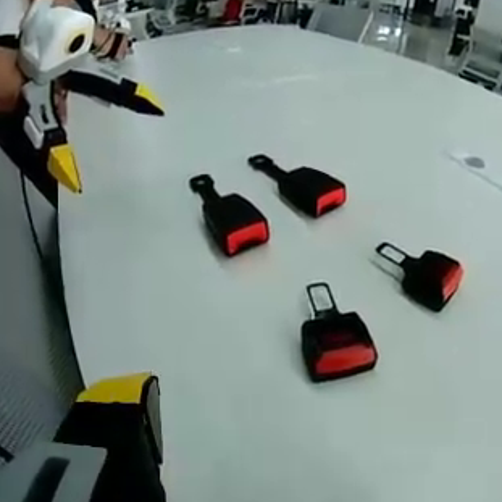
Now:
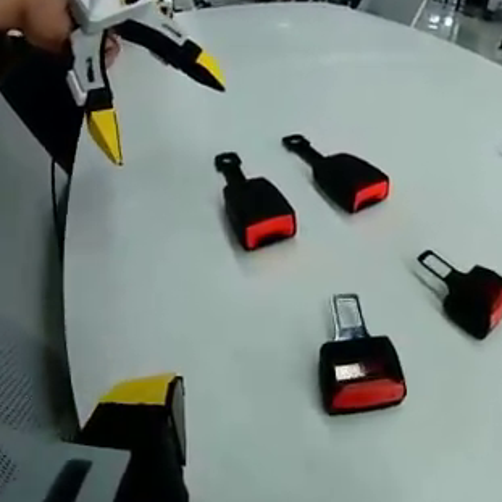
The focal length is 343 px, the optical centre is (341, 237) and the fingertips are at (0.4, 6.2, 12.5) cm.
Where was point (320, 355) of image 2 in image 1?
[301, 333]
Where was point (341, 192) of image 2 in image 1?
[304, 201]
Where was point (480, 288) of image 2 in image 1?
[432, 269]
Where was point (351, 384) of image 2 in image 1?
[330, 351]
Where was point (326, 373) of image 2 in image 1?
[308, 346]
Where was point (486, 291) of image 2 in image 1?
[437, 271]
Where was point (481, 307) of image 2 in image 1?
[435, 284]
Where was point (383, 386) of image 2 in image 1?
[357, 351]
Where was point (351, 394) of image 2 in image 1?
[331, 359]
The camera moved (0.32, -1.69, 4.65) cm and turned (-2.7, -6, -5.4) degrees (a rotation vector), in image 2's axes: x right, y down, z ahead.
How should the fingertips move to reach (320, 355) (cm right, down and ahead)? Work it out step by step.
In image 1: (301, 333)
Lens distortion: small
With the camera's turn undone = (301, 333) rotated by (2.7, 6, 5.4) degrees = (329, 313)
Shift in y = 313 - 355 = -42 px
Pixels from centre = 313 - 237 = 76 px
Depth = (focal length * move down - pixels from centre * move ahead) / shift = (343 * (-1.69) - 76 * 4.65) / (-42) = (-579.67 - 353.4) / (-42) = -933.07 / (-42) = 22.2 cm
Right of the camera: about -1.4 cm
Down from the camera: about 8.0 cm
Offset = (right, down, depth) - fingertips = (-1.4, 8.0, 22.2) - (0.4, 6.2, 12.5) = (-1.8, 1.8, 9.7) cm
Between the fingers? no
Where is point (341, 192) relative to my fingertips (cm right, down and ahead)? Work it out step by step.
In image 1: (304, 201)
Lens distortion: small
With the camera's turn undone = (304, 201) rotated by (2.7, 6, 5.4) degrees = (344, 183)
Shift in y = 183 - 192 = -9 px, too small to triangulate
Depth: about 32.8 cm
Right of the camera = (x - centre x) * depth / focal length = (341 - 341) * 32.8 / 343 = 0.0 cm
Down from the camera = (y - centre y) * depth / focal length = (192 - 237) * 32.8 / 343 = -4.3 cm
Offset = (right, down, depth) - fingertips = (0.0, -4.3, 32.8) - (0.4, 6.2, 12.5) = (-0.4, -10.5, 20.3) cm
Between the fingers? no
